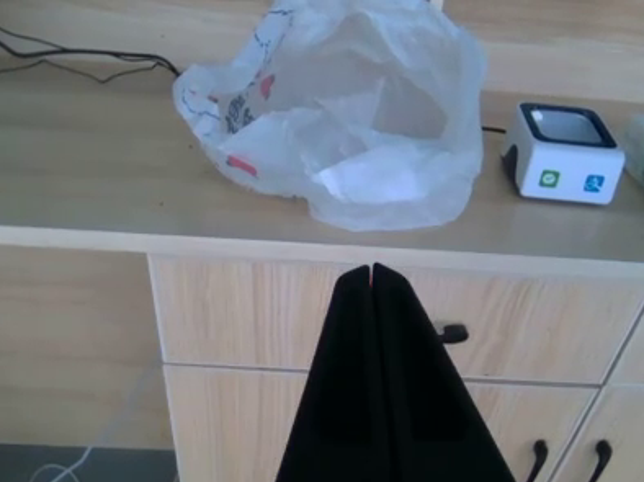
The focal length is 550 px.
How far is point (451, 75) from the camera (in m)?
0.527
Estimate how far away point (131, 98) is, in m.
0.682
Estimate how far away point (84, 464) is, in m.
1.286
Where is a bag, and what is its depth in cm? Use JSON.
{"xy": [335, 121], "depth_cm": 39.0}
